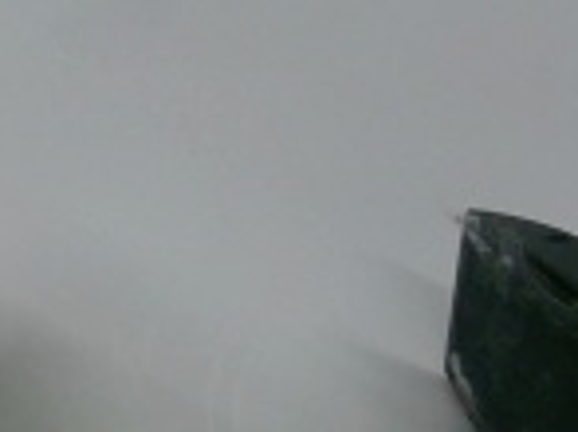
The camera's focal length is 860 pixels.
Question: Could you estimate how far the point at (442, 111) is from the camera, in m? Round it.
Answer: Roughly 0.18 m.

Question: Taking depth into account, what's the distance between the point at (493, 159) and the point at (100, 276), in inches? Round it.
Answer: About 3 in apart.

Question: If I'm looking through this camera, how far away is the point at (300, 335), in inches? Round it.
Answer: Approximately 5 in.

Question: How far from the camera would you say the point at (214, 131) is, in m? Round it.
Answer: About 0.17 m from the camera.

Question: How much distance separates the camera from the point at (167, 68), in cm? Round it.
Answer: That's 19 cm.

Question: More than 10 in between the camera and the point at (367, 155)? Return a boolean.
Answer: false

